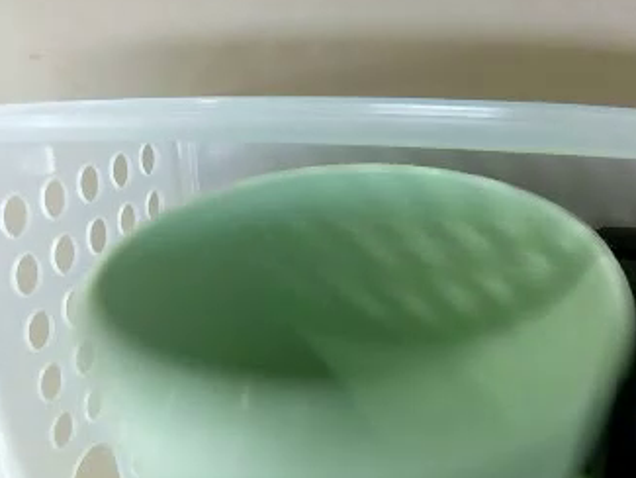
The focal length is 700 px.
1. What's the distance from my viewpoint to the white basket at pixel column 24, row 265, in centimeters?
13.3 centimeters.
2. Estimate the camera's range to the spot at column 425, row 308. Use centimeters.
12.2 centimeters.
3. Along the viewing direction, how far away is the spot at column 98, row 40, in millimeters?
182 millimeters.
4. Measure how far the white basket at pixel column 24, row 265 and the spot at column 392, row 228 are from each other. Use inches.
2.9 inches.
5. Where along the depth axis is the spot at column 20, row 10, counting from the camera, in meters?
0.184 meters.
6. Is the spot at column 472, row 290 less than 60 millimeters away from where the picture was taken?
No.
